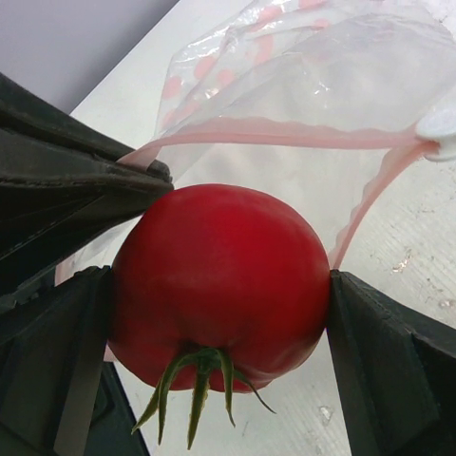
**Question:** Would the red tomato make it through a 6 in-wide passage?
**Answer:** yes

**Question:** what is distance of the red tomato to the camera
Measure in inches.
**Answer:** approx. 4.7 in

